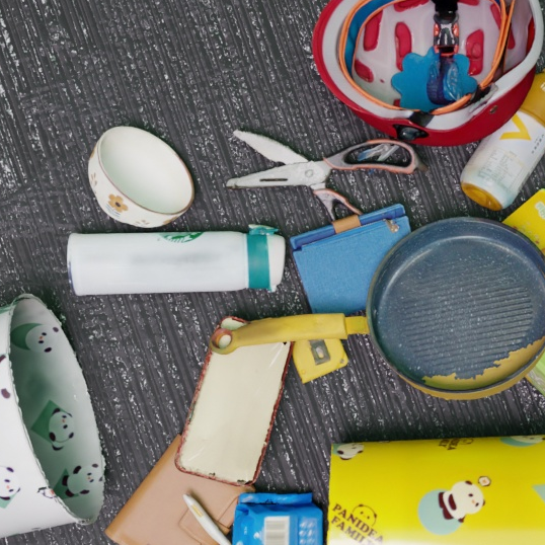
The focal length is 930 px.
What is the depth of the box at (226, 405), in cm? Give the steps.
Edge pixels: (259, 345), (219, 481)
Physical size: about 15.0 cm
Apparent size = sqrt((259 - 219)^2 + (481 - 345)^2) = 142 px
Depth = focal length * physical size / apparent size = 930 * 15.0 / 142 = 98.2 cm
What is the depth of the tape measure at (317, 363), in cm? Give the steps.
Edge pixels: (293, 361), (348, 361)
Physical size: about 6.2 cm
Apparent size = 348 - 293 = 55 px
Depth = focal length * physical size / apparent size = 930 * 6.2 / 55 = 104.8 cm
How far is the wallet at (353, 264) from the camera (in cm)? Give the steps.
Edge pixels: (296, 268), (410, 229)
Physical size: about 13.4 cm
Apparent size = sqrt((410 - 296)^2 + (268 - 229)^2) = 120 px
Depth = focal length * physical size / apparent size = 930 * 13.4 / 120 = 103.8 cm
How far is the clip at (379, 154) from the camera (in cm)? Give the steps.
Edge pixels: (356, 154), (392, 154)
Physical size: about 4.1 cm
Apparent size = 392 - 356 = 36 px
Depth = focal length * physical size / apparent size = 930 * 4.1 / 36 = 105.9 cm
